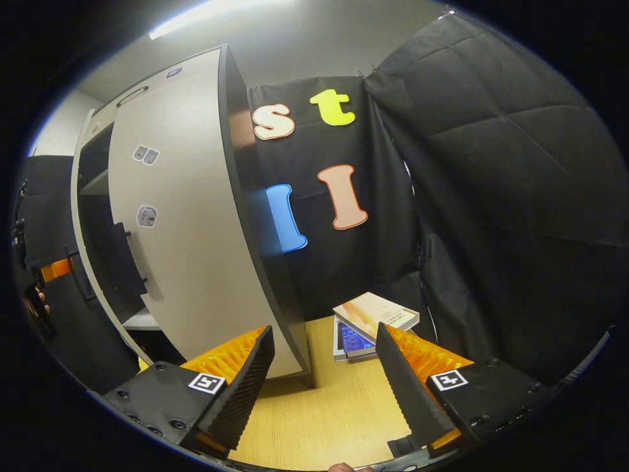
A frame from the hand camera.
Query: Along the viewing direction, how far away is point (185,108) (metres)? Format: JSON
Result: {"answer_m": 0.262}
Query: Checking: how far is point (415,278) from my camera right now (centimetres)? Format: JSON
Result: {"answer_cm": 84.9}
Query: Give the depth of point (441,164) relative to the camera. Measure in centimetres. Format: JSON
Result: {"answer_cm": 60.4}
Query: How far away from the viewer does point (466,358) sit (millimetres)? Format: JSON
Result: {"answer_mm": 557}
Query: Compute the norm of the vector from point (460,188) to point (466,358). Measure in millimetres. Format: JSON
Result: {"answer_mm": 784}
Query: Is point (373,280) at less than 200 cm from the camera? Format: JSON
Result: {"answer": true}
